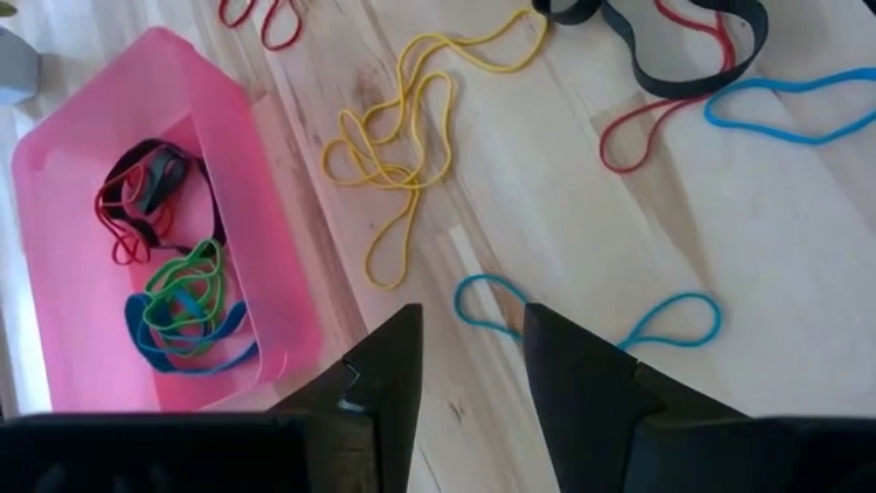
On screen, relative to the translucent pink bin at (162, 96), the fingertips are lower.
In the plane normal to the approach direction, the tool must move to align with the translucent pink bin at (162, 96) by 0.237 meters left and 0.051 meters up.
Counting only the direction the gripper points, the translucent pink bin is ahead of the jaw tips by 0.280 meters.
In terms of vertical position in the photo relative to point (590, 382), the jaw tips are further up.
